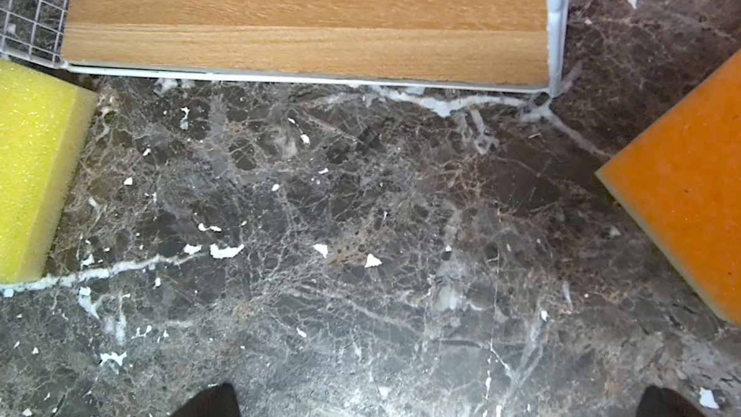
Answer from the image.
Prompt: In a sideways sweep starting at the far left edge of the camera view, does the gripper line up with the yellow sponge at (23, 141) before or after its current spot?
A: before
B: after
Response: A

Prompt: To grab the yellow sponge, should the gripper head left or right in the camera's view?
A: left
B: right
Response: A

